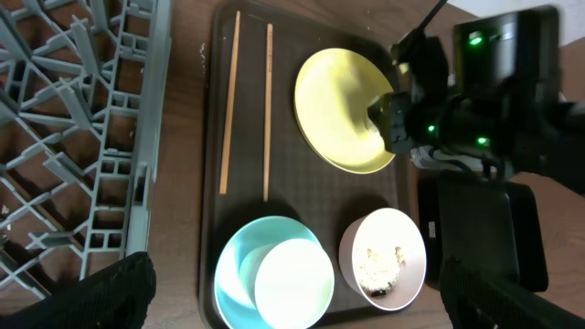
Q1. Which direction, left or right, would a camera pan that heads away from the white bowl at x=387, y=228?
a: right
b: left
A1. b: left

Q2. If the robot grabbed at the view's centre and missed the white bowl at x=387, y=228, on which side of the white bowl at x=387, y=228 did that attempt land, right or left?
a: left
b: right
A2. a: left

